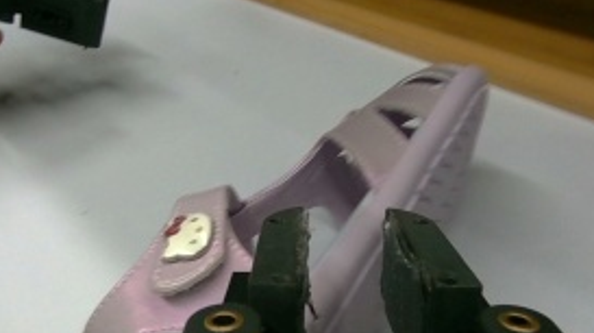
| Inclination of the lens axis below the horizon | 41° |
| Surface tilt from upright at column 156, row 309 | 73° |
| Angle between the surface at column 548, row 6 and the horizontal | 0° |
